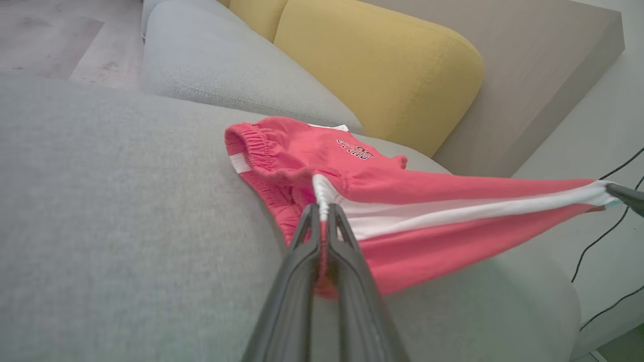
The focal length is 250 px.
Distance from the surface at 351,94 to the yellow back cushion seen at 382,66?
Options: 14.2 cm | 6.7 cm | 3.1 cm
14.2 cm
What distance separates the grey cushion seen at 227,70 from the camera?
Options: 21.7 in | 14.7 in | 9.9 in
21.7 in
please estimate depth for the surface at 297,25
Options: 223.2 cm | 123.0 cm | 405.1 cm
123.0 cm
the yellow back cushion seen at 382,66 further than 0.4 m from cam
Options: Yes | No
Yes
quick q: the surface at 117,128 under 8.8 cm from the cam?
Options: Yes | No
No
